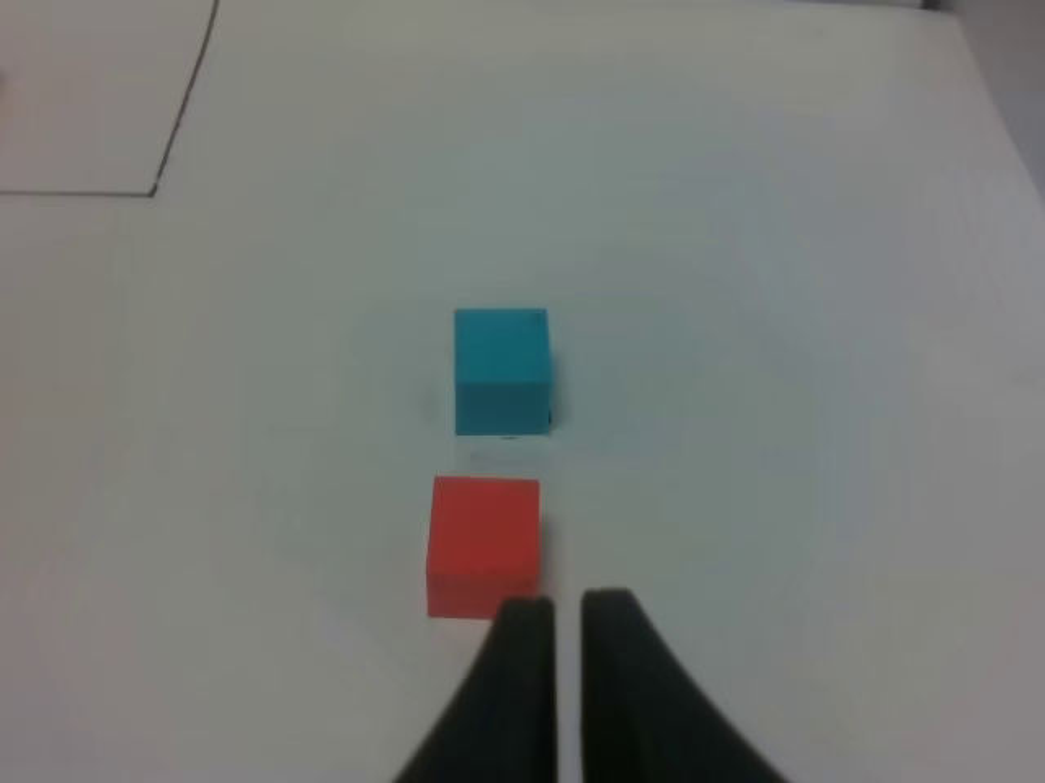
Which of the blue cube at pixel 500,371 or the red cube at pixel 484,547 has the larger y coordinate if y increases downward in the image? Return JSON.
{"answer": "the red cube"}

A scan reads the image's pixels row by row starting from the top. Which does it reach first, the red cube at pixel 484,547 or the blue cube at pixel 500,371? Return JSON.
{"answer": "the blue cube"}

